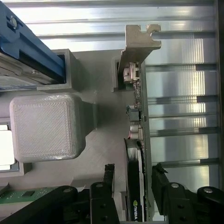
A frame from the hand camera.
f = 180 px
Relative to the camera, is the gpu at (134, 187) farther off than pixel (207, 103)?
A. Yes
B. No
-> B.
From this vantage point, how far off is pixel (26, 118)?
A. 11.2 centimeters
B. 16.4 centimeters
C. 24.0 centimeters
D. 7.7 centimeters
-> D.
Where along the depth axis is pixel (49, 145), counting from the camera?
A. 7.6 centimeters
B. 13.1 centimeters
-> A.
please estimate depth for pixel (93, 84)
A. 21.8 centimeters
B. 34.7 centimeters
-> A.
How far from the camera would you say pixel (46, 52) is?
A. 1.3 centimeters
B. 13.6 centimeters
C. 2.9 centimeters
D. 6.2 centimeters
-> B.
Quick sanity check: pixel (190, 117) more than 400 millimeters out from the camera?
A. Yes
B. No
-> B.
